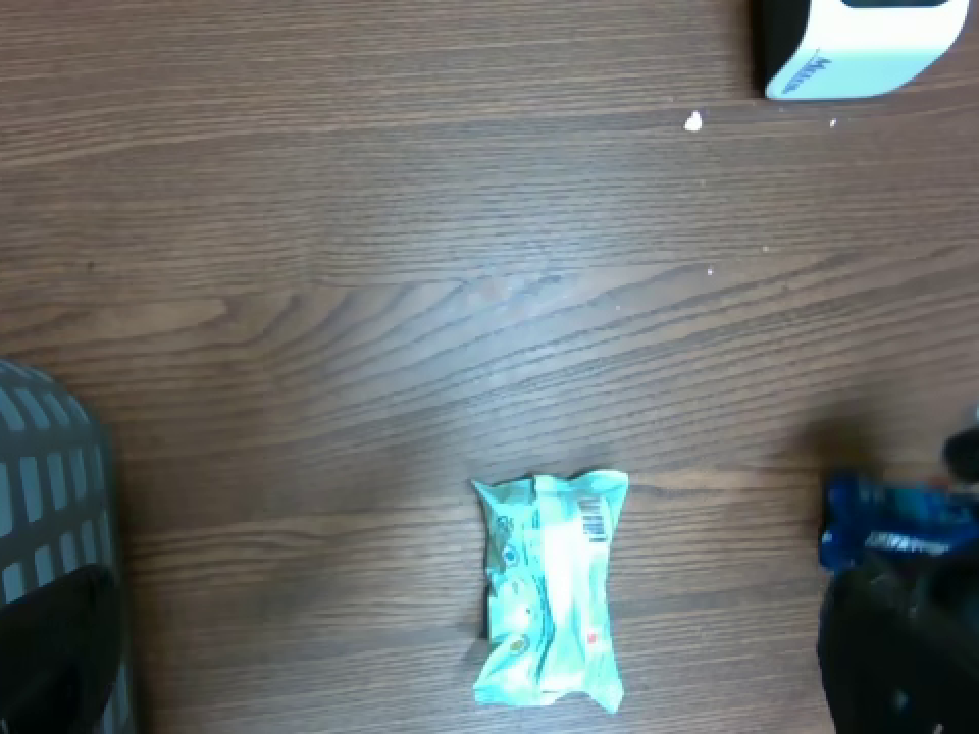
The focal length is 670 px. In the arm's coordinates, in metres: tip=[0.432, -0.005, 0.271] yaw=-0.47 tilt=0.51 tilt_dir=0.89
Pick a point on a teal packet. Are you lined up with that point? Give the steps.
Teal packet: pixel (551, 516)
Where the gripper would land: (402, 447)
Offset right in the picture: about 0.079 m
Offset up in the picture: about -0.034 m
Picture right, in the arm's axes = (cos(yaw), sin(yaw)) = (cos(-0.47), sin(-0.47)) = (0.892, -0.453)
Picture up, in the arm's axes = (-sin(yaw), cos(yaw)) = (0.453, 0.892)
Move = offset right * picture right + offset up * picture up = 0.079 * (0.892, -0.453) + (-0.034) * (0.453, 0.892) = (0.055, -0.066) m
Target = tip + move = (0.432, -0.005) + (0.055, -0.066) = (0.487, -0.071) m
Distance to move = sqrt(0.055^2 + (-0.066)^2) = 0.086 m
Lined up (within 0.02 m)? 0.086 >= 0.02, so no
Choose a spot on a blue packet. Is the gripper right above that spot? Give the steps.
Blue packet: pixel (892, 520)
Where the gripper would land: (402, 447)
Offset right in the picture: about 0.266 m
Offset up in the picture: about -0.036 m
Picture right, in the arm's axes = (cos(yaw), sin(yaw)) = (cos(-0.47), sin(-0.47)) = (0.892, -0.453)
Picture up, in the arm's axes = (-sin(yaw), cos(yaw)) = (0.453, 0.892)
Move = offset right * picture right + offset up * picture up = 0.266 * (0.892, -0.453) + (-0.036) * (0.453, 0.892) = (0.221, -0.153) m
Target = tip + move = (0.432, -0.005) + (0.221, -0.153) = (0.653, -0.158) m
Distance to move = sqrt(0.221^2 + (-0.153)^2) = 0.269 m
Lined up (within 0.02 m)? 0.269 >= 0.02, so no
